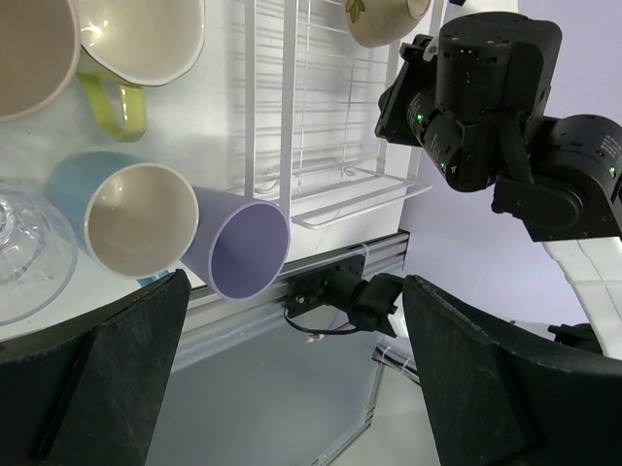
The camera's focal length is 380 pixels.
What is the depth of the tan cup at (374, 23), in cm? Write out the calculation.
True span ~ 8.1 cm
Endpoints: (348, 23), (418, 23)
Span in pixels = 418 - 348 = 70 px
Depth = focal length * true span / span in pixels = 380 * 8.1 / 70 = 44.0 cm
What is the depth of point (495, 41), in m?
0.227
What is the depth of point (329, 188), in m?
0.577
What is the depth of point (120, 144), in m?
0.330
